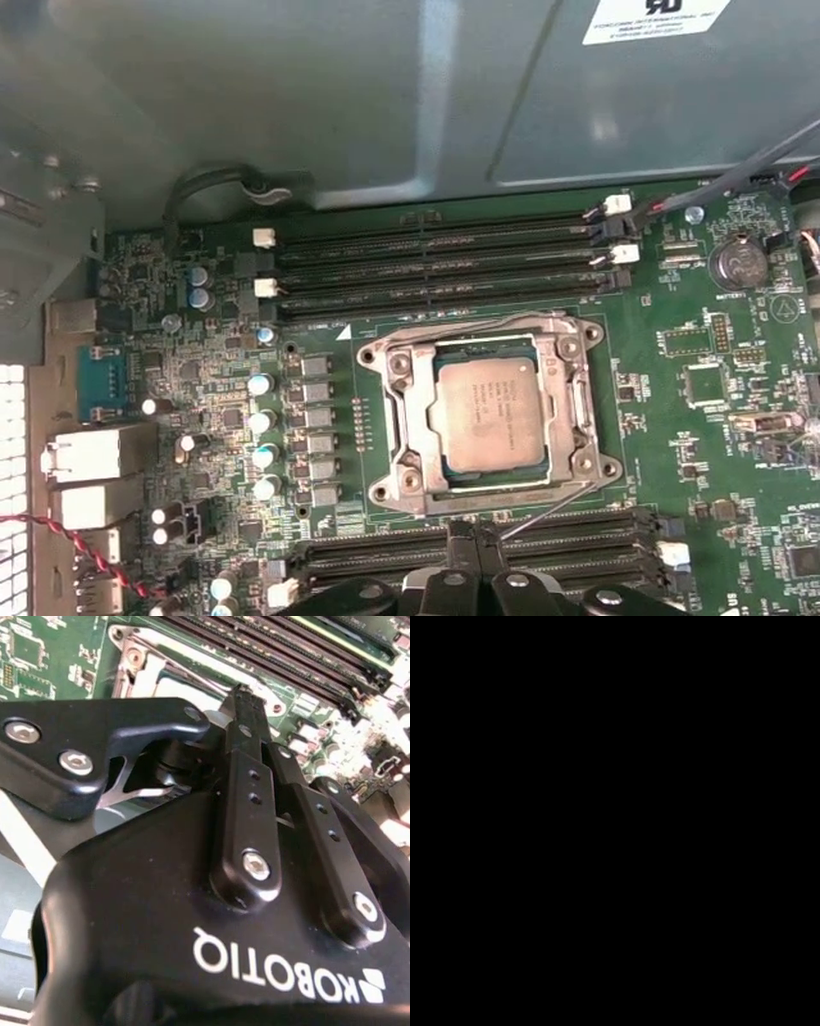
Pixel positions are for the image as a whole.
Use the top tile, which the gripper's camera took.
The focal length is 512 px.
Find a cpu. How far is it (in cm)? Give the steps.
Pixel: (487, 413)
Endpoints: (478, 358), (492, 471)
Size in the image = sqrt((492 - 478)^2 + (471 - 358)^2) = 114 px
True size ≈ 4.4 cm
Distance = focal length * true size / size in the image = 512 * 4.4 / 114 = 19.8 cm
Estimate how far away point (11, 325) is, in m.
0.159
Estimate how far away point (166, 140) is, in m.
0.154
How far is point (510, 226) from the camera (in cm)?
21.7
